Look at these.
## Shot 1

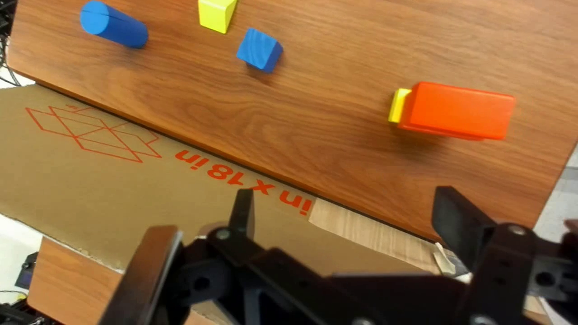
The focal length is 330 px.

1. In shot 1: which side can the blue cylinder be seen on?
Left.
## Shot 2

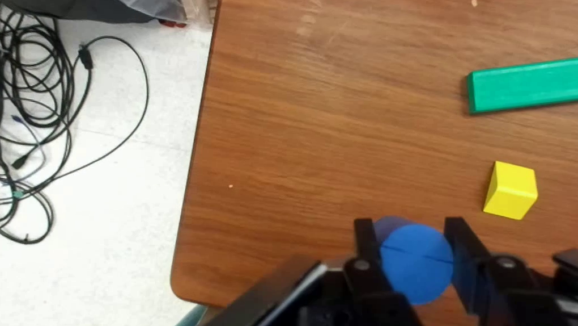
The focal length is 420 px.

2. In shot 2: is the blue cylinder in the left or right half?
Right.
